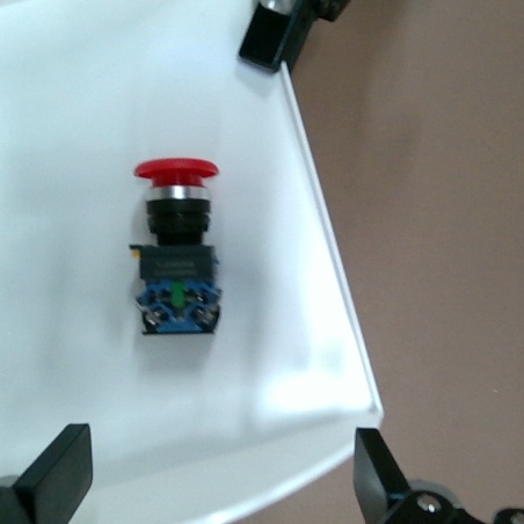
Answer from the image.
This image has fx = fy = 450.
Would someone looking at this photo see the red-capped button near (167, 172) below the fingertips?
No.

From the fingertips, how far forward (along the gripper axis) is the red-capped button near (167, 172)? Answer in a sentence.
The approach-axis offset between the TCP and the red-capped button near (167, 172) is 5.6 centimetres.

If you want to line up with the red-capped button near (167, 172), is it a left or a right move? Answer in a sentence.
The lateral correction needed for the red-capped button near (167, 172) is to the left.

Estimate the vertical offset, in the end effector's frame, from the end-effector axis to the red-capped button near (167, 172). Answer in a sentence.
For the arm to point straight at the red-capped button near (167, 172), its up/down shift in the gripper frame is 10.2 centimetres up.

